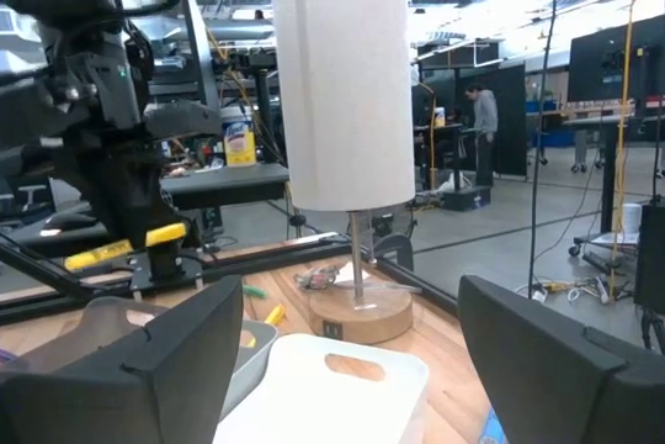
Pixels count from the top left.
Q: What is the forward (approach-axis) distance from the jaw tips to the paper-towel roll seen at x=341, y=36, in cm? Format: JSON
A: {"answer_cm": 33.1}
Q: In the camera on the hand, the paper-towel roll seen at x=341, y=36 is how much up or down from the gripper center line, in cm? Format: JSON Positive means down.
A: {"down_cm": -9.2}
